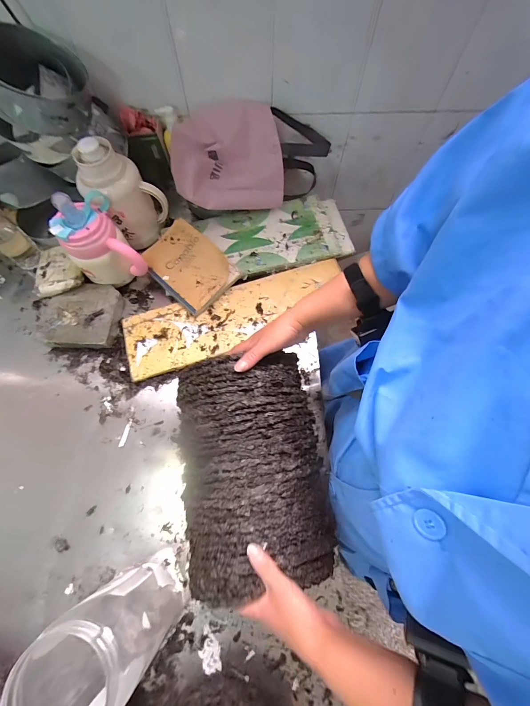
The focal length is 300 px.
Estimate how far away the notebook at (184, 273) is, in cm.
67.0
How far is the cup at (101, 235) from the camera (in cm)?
60.7
